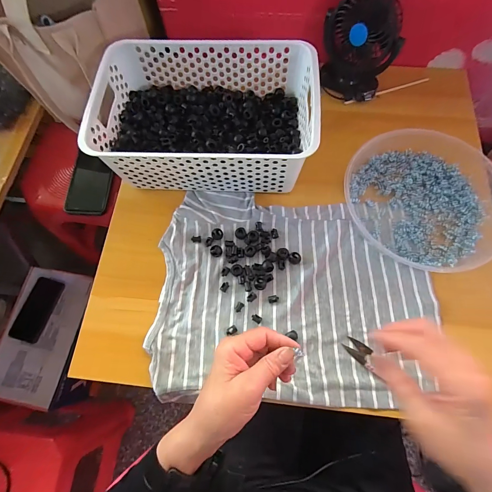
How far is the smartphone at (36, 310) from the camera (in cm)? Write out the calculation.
Edges: (52, 279), (20, 340)
Physical size across the view ≈ 18.6 cm
Size in the image = √((52 − 20)² + (340 − 279)²) = 69 px
Focal length ≈ 280 px
Depth = focal length × physical size / size in the image = 280 × 18.6 / 69 = 75.5 cm
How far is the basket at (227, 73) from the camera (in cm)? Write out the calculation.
Edges: (82, 116), (320, 118)
Physical size across the view ≈ 36.6 cm
Size in the image = √((320 − 82)² + (118 − 116)²) = 238 px
Depth = focal length × physical size / size in the image = 280 × 36.6 / 238 = 43.1 cm
